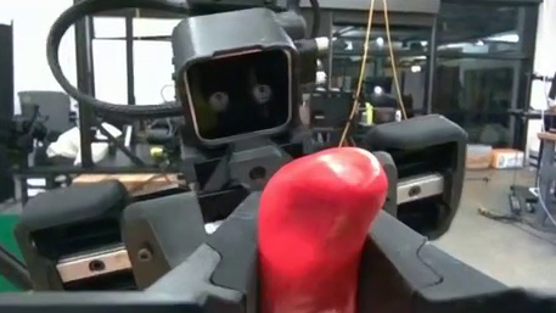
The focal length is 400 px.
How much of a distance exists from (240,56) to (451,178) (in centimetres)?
11.1

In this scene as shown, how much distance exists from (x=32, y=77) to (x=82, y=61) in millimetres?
1869

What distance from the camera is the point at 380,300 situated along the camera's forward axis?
0.251ft

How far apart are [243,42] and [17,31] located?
4.130 meters

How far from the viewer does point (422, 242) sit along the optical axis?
0.077 m

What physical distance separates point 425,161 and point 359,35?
4.863m

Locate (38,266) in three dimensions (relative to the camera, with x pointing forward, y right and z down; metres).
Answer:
(0.149, -0.091, 0.042)

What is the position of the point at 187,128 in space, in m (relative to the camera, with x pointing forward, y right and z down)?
(0.170, -0.039, -0.012)

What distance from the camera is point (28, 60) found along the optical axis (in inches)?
135.94

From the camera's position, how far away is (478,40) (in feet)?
16.100

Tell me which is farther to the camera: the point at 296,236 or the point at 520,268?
the point at 520,268

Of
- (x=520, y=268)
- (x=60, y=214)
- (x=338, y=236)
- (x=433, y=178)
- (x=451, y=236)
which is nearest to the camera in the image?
(x=338, y=236)

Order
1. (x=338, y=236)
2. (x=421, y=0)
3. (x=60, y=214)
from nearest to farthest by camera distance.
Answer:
(x=338, y=236), (x=60, y=214), (x=421, y=0)

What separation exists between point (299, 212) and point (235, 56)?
10.0 centimetres

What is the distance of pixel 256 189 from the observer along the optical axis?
6.84 inches

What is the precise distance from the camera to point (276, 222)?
74 millimetres

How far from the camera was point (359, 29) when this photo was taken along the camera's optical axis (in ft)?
15.502

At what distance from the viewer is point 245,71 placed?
0.160 metres

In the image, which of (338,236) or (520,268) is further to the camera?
(520,268)

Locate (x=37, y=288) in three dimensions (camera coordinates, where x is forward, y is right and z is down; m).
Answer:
(0.153, -0.094, 0.051)

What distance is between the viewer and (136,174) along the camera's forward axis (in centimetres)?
161.7

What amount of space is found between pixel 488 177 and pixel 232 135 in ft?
17.432

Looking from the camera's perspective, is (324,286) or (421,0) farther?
(421,0)
